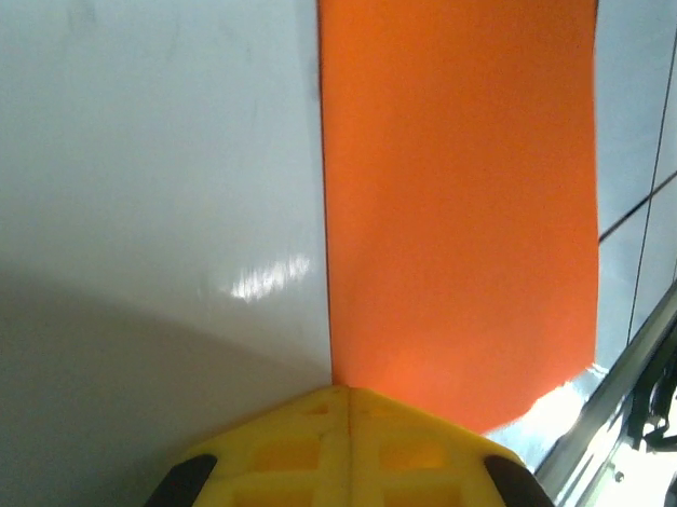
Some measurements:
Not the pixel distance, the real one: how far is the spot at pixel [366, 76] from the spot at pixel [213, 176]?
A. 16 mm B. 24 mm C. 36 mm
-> C. 36 mm
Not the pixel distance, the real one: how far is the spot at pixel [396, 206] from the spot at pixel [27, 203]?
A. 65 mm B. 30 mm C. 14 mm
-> A. 65 mm
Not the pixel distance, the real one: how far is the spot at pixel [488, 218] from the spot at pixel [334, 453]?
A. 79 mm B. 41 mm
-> A. 79 mm
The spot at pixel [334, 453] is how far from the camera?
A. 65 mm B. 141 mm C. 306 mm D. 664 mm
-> A. 65 mm
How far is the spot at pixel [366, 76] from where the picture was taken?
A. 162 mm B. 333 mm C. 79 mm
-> C. 79 mm
